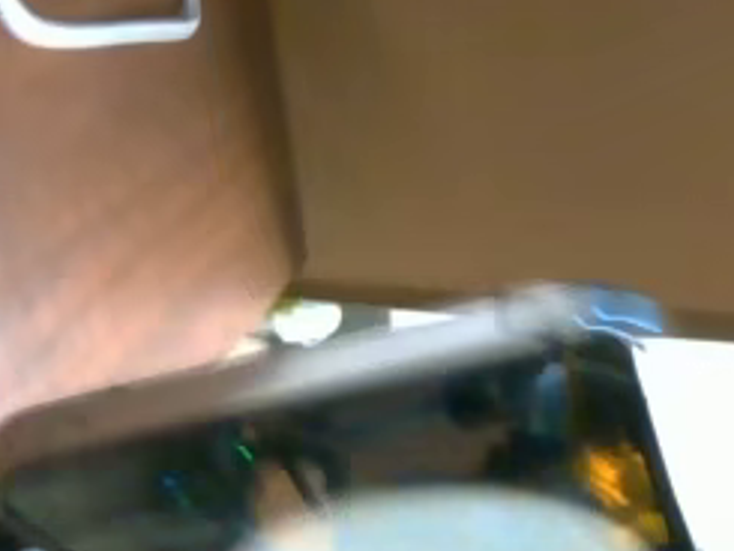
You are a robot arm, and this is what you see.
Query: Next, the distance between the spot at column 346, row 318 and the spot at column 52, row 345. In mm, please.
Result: 380 mm or so.
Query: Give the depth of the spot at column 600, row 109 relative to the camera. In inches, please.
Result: The spot at column 600, row 109 sits about 33.2 in away.
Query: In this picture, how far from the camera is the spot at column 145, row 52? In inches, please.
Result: Approximately 29.2 in.
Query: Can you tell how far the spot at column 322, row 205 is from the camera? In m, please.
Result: I'd say 0.978 m.
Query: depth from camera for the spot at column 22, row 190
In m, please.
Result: Maybe 0.620 m.
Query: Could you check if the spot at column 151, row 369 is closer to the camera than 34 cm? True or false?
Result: false
